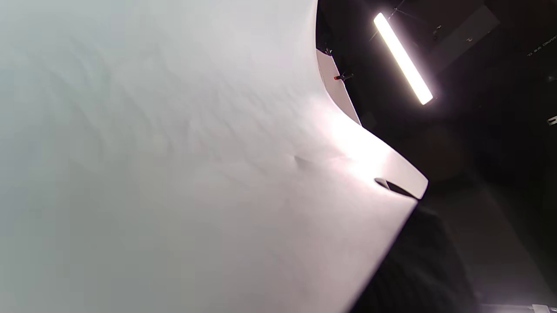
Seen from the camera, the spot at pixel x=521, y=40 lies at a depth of 1.7 m.
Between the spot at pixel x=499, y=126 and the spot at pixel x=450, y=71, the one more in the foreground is the spot at pixel x=499, y=126.
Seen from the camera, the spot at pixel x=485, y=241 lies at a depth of 1.6 m.
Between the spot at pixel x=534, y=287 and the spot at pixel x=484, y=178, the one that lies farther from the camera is the spot at pixel x=484, y=178.
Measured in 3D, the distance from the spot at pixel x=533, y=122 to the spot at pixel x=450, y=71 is 0.9 m.
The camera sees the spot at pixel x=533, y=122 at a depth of 1.6 m.
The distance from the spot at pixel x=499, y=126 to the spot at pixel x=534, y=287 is 1.1 m.
